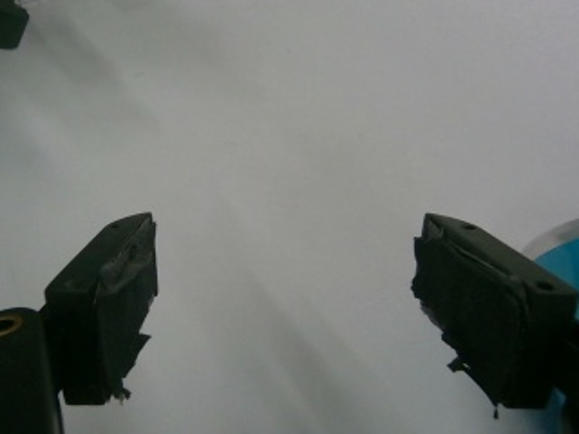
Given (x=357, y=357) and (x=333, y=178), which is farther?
(x=333, y=178)

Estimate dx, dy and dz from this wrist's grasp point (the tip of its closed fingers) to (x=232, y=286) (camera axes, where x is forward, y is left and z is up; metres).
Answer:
(0.061, 0.024, -0.025)

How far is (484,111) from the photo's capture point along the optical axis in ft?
0.80

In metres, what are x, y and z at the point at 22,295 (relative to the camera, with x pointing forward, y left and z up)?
(0.162, 0.117, -0.035)

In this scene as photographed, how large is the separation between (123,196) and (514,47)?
26.9 cm

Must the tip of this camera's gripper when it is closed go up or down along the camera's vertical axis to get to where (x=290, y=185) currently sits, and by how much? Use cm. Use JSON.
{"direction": "up", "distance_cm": 2.3}

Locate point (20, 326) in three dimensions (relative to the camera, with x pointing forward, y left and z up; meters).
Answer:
(0.061, 0.045, -0.018)

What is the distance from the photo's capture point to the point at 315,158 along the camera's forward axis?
0.701 ft

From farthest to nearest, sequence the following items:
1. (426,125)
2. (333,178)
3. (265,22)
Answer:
1. (265,22)
2. (426,125)
3. (333,178)

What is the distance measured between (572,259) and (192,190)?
0.514 ft

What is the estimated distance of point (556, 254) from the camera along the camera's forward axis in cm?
14.6

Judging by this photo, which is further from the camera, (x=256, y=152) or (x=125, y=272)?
(x=256, y=152)

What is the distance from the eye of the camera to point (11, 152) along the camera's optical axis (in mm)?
199

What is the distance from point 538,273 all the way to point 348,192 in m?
0.13

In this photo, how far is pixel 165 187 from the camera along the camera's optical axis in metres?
0.20

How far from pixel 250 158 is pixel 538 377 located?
163 mm

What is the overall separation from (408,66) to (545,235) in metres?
0.15

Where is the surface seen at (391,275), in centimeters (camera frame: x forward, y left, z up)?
(18.3, -4.6, -2.7)

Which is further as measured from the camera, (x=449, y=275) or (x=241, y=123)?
(x=241, y=123)

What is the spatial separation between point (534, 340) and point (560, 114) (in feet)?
0.74

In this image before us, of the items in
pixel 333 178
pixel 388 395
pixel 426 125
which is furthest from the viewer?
pixel 426 125

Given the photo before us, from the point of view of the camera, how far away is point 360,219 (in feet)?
0.65

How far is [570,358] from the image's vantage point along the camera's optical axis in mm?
71

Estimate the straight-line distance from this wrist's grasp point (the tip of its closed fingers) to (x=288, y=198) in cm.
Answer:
8.8

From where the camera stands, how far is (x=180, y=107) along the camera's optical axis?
22.5 cm

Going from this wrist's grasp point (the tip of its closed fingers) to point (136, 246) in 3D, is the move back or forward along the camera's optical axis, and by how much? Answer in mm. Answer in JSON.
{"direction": "back", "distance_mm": 28}

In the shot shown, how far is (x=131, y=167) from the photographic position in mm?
200
